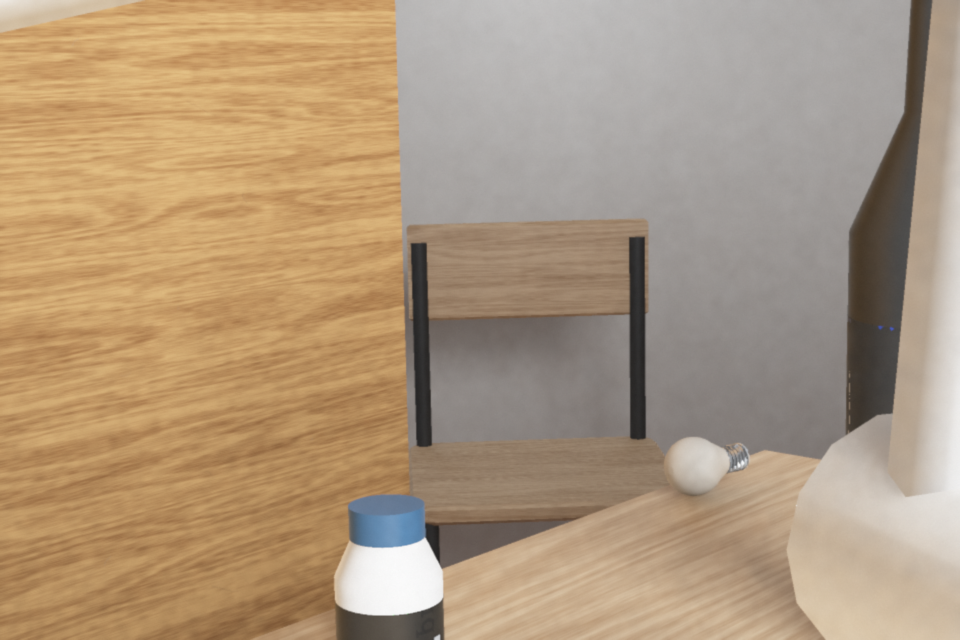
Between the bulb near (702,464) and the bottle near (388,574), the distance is 37.5 cm.
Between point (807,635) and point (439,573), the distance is 20.2 cm.
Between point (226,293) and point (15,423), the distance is 18.7 cm.
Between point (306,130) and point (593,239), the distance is 170.6 cm.
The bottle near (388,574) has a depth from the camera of 63.7 cm.
